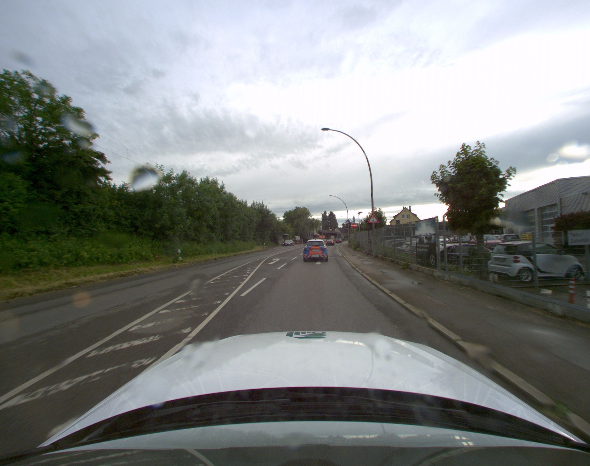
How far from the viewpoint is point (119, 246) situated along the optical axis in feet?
45.7

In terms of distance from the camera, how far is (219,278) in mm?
9918

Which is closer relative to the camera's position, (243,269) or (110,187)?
(243,269)

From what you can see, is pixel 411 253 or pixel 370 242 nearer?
pixel 411 253

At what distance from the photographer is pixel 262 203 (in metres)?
50.9

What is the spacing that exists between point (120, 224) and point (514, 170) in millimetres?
20247

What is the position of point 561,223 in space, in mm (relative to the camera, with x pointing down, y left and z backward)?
(-528, -15920, -14035)

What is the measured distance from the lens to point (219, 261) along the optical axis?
1796 centimetres

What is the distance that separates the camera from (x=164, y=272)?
1263cm

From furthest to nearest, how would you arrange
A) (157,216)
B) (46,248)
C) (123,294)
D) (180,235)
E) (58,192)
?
(180,235) > (157,216) > (58,192) > (46,248) > (123,294)

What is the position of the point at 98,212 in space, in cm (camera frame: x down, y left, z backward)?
(-105, 1049, -1335)

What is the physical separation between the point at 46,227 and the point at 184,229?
9428mm

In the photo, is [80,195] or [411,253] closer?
[411,253]

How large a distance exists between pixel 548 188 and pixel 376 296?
31.8 metres

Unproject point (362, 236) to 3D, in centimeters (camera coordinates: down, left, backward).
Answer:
(39, -721, -2569)

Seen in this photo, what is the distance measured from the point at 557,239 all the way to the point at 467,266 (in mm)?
2854

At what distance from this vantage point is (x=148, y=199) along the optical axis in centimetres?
1723

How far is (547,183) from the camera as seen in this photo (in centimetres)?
2503

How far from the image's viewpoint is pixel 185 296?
264 inches

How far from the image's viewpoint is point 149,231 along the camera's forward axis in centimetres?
1746

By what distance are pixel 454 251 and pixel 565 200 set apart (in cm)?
2489

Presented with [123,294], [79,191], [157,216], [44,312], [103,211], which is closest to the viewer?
[44,312]

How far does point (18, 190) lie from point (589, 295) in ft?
67.8
